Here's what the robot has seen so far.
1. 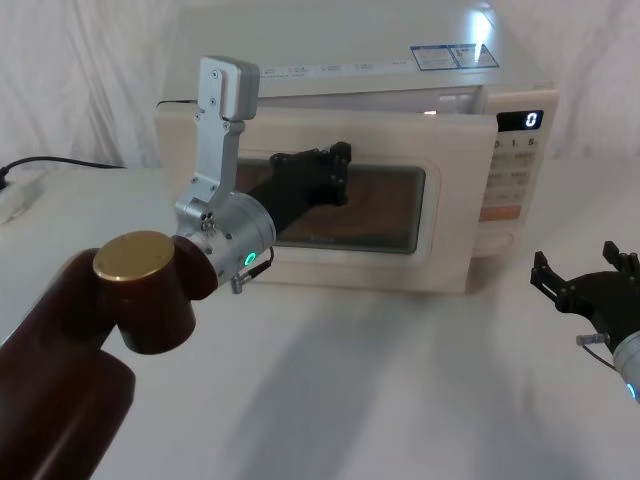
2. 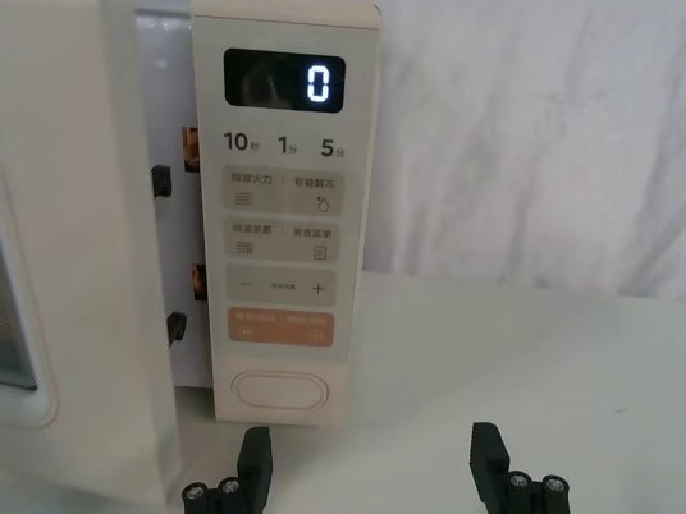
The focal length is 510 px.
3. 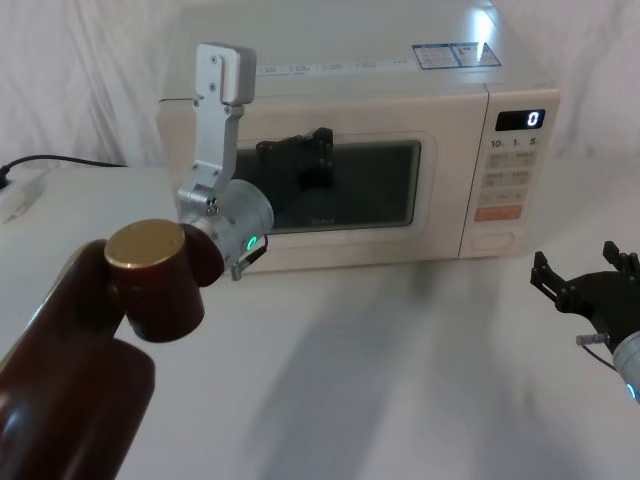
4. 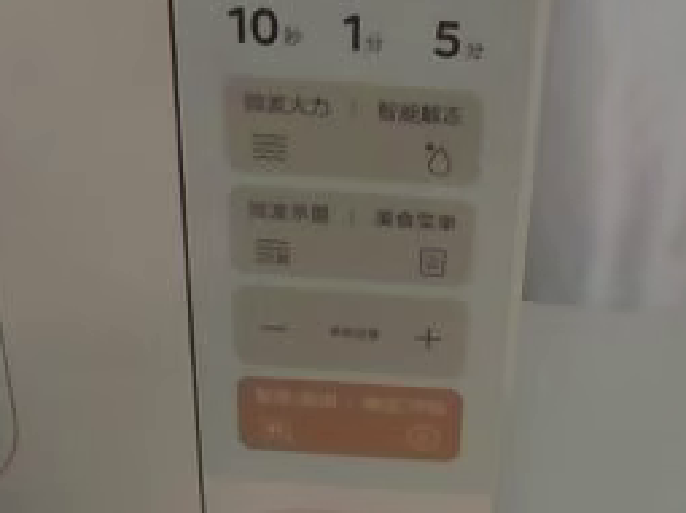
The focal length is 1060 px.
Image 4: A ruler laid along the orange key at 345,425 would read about 65 mm.
